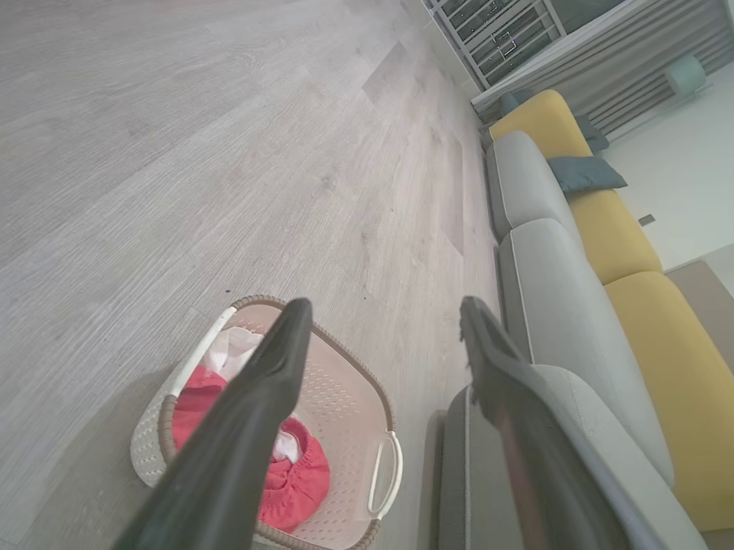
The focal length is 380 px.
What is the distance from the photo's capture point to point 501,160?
2.48 metres

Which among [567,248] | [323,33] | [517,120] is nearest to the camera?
[323,33]

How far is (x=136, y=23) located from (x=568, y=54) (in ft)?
12.31

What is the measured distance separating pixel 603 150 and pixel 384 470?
3977 mm

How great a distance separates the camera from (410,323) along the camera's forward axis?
3.269 feet

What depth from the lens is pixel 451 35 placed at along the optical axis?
3.54m

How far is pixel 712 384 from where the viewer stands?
138.0cm

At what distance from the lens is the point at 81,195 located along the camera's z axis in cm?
51.9

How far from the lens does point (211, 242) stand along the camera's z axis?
2.110 feet

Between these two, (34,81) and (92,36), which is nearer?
(34,81)

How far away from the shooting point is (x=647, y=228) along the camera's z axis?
2450 millimetres

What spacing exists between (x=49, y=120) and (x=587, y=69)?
411.1 cm

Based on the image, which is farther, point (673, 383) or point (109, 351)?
point (673, 383)

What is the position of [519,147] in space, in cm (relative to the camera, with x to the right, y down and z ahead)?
(104.3, -88.0, 245.4)

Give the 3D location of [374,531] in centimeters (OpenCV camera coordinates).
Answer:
(0.8, 30.2, 44.1)

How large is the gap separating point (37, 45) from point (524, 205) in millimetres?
1930

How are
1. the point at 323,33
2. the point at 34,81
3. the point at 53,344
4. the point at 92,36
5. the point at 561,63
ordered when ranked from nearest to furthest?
the point at 53,344, the point at 34,81, the point at 92,36, the point at 323,33, the point at 561,63

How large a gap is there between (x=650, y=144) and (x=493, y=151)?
1.61 m

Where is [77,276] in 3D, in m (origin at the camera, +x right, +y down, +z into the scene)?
(-0.358, 0.002, 0.478)

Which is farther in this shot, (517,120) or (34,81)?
(517,120)

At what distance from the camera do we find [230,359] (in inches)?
18.67

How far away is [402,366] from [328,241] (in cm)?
34.6

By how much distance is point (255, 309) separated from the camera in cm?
48.5
